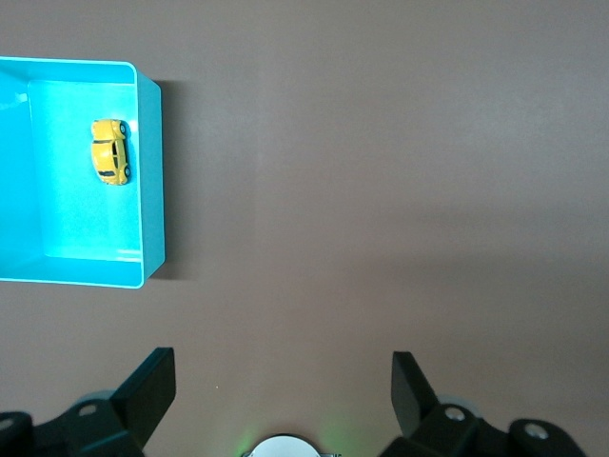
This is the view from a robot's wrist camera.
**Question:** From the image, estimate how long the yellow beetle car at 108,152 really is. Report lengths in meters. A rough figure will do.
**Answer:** I make the yellow beetle car at 108,152 about 0.10 meters.

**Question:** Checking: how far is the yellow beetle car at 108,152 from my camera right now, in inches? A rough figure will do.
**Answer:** It's about 23 inches away.

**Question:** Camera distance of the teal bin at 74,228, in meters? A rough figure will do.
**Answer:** Maybe 0.64 meters.

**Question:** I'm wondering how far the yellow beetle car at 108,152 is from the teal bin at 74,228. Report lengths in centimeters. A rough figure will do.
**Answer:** Estimated: 17 centimeters.

